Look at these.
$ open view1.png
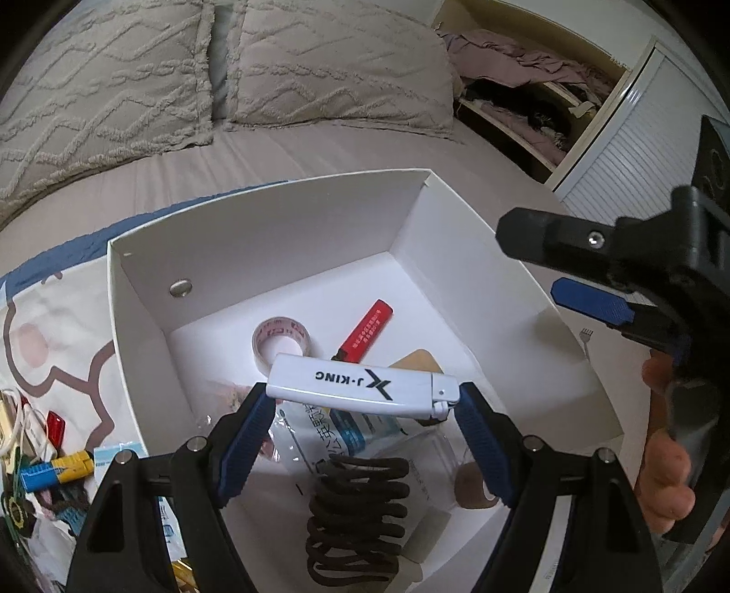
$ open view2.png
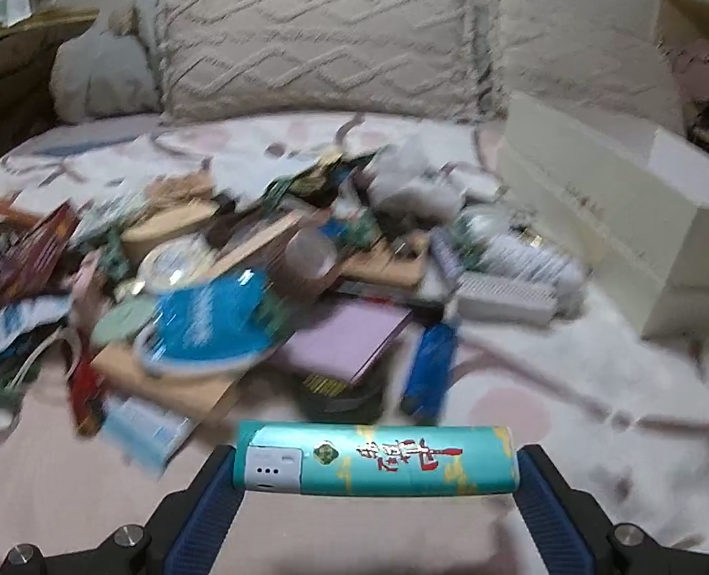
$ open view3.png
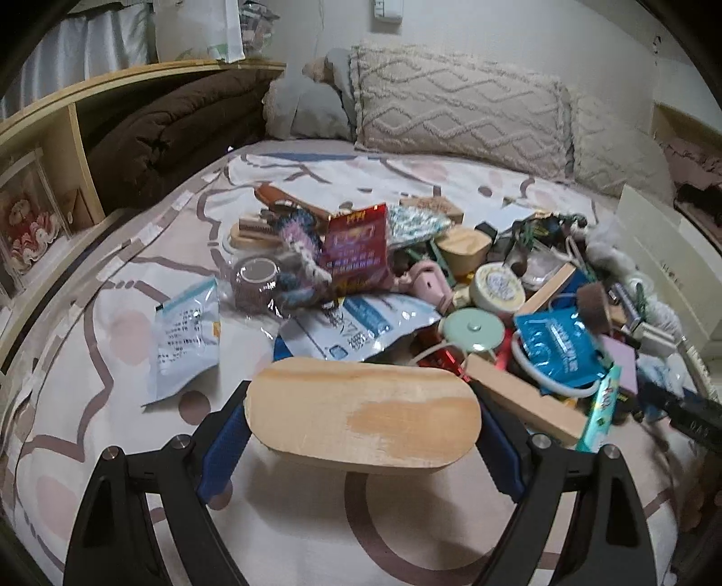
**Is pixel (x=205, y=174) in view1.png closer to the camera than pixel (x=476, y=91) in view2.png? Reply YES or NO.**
YES.

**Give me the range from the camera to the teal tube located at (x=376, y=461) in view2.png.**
Approximately 0.101 m.

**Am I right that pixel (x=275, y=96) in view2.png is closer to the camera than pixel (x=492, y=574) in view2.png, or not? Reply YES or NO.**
NO.

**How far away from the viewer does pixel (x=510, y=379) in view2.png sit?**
Approximately 0.215 m.

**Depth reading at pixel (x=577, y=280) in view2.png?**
Approximately 0.254 m.

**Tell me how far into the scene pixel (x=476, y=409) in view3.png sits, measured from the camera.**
Approximately 0.085 m.

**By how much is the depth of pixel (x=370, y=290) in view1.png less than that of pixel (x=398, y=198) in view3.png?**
0.089 m.

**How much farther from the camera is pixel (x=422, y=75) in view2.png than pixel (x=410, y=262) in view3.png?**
0.548 m.

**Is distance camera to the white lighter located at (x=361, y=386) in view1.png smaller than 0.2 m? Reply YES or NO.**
YES.

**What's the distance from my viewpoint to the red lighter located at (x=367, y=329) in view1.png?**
Approximately 0.244 m.

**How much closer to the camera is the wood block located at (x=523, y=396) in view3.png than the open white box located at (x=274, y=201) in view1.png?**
0.026 m.

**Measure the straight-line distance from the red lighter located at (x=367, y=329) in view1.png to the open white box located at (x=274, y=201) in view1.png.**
Approximately 0.132 m.

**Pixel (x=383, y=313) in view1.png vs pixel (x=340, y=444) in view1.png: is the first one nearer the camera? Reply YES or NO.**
NO.

